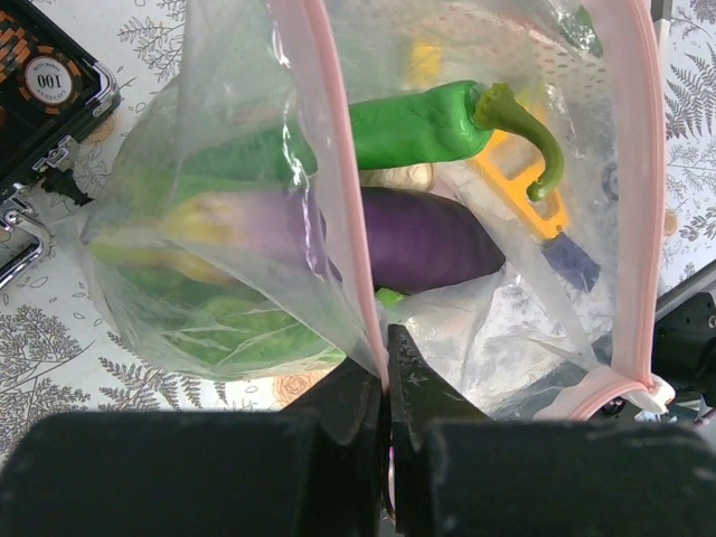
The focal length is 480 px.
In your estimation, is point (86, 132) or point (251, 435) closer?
point (251, 435)

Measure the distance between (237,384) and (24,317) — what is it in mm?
144

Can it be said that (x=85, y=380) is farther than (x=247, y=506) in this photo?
Yes

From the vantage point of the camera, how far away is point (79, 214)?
33.7cm

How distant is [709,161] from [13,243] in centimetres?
68.8

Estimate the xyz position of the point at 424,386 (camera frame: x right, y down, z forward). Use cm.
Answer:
(1.3, 2.3, 9.3)

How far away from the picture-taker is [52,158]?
0.299 meters

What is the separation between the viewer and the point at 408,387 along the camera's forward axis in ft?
0.303

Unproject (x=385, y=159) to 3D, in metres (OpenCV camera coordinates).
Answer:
(0.011, -0.041, 0.182)

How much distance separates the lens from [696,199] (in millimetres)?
534

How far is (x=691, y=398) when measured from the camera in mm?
482

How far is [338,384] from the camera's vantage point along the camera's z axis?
0.313 ft

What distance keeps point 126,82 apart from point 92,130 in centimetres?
4.9

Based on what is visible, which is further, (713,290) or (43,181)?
(713,290)

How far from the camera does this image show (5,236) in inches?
12.78

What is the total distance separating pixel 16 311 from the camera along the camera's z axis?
32.6 centimetres

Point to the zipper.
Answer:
(326,168)

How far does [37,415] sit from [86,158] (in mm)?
174
